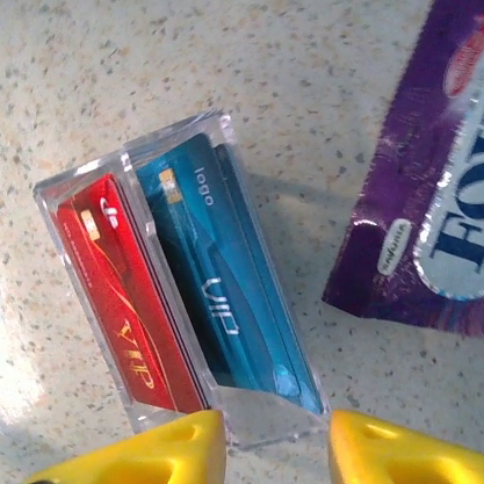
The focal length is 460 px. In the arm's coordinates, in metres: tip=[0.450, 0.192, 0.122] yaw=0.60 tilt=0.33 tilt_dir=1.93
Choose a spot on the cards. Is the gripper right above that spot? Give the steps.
Cards: at (223, 289)
Where the gripper would land: (262, 350)
Error right in the picture ≈ -0.012 m
Error up in the picture ≈ 0.020 m
Picture right, in the arm's axes = (cos(yaw), sin(yaw)) = (cos(0.60), sin(0.60)) = (0.825, 0.565)
Picture up, in the arm's axes = (-sin(yaw), cos(yaw)) = (-0.565, 0.825)
Move = error right × picture right + error up × picture up = -0.012 × (0.825, 0.565) + 0.020 × (-0.565, 0.825) = (-0.021, 0.010) m
Target = tip + move = (0.450, 0.192) + (-0.021, 0.010) = (0.429, 0.202) m
Length of the move = √((-0.021)² + 0.010²) = 0.023 m
Lined up (within 0.02 m)? 0.023 ≥ 0.02, so no
